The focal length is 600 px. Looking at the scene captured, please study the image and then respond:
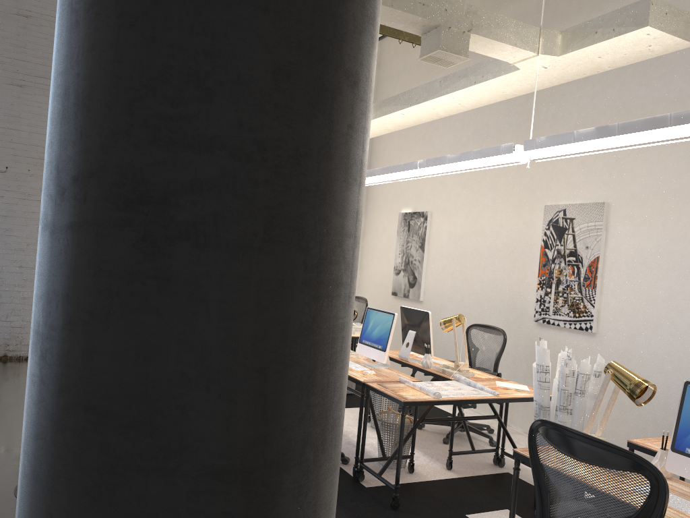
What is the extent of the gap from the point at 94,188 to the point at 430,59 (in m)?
3.48

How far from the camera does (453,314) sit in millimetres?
7316

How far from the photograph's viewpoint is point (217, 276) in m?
0.79

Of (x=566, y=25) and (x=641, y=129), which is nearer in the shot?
(x=641, y=129)

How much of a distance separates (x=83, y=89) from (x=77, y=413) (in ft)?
1.44

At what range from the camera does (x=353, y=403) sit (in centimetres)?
669

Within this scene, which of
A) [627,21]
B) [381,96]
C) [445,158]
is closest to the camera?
[627,21]

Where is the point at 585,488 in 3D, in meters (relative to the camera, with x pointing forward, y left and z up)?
(2.09, -0.84, -0.77)

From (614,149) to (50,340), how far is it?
3459mm

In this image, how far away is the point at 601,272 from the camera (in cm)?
542

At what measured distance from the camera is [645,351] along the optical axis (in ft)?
16.3

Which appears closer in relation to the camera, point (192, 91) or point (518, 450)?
point (192, 91)

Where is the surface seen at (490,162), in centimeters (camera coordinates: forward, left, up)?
(446, -109, 79)

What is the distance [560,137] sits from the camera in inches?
148

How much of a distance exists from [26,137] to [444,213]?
5262mm

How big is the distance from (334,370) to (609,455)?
146cm

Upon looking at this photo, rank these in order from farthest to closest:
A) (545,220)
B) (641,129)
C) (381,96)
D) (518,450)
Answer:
(381,96) → (545,220) → (641,129) → (518,450)

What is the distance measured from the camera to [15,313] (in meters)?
7.38

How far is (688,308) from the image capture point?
15.3ft

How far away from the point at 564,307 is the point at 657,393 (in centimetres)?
116

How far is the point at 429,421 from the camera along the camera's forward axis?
4.29 meters

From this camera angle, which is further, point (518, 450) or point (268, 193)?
point (518, 450)

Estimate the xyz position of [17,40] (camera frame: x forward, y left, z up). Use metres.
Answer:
(7.23, 3.96, 2.76)
